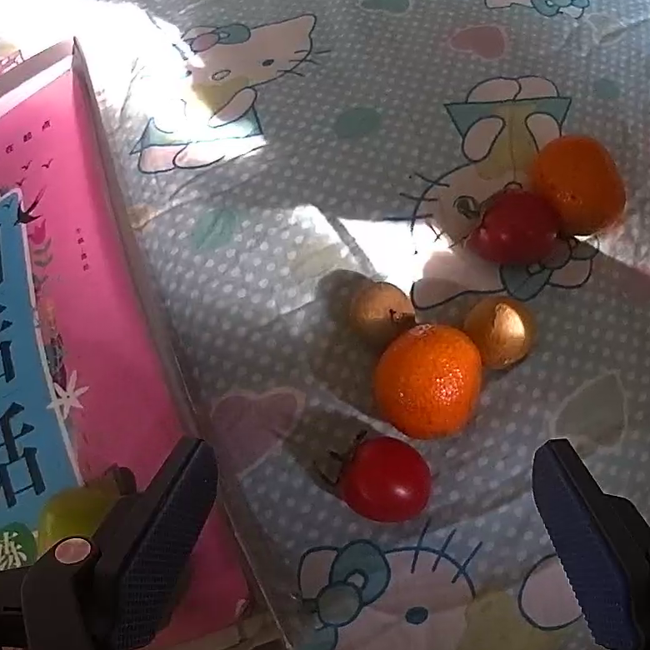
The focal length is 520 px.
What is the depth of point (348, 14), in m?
0.261
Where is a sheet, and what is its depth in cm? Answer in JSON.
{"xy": [332, 52], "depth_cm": 24.9}
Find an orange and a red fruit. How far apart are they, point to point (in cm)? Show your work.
Orange: pixel (429, 372), depth ≈ 15.9 cm
Red fruit: pixel (517, 230), depth ≈ 18.9 cm
Gap across the image ≈ 6.2 cm
Depth gap = 18.9 − 15.9 = 3.0 cm
Distance = √(gap across the image² + depth gap²) = √(6.2² + 3.0²) = 6.9 cm
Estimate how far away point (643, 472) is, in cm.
16.4
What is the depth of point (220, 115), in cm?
23.2
